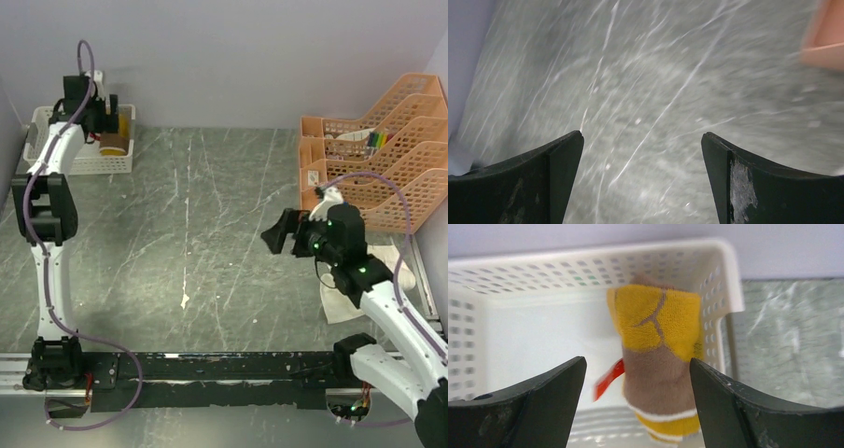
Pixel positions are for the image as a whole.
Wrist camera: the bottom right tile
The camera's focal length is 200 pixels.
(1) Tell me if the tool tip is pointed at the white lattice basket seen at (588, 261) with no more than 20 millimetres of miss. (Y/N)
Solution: N
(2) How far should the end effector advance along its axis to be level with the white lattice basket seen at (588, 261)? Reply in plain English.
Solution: Along where the gripper points, the separation between its tips and the white lattice basket seen at (588, 261) is 85 millimetres.
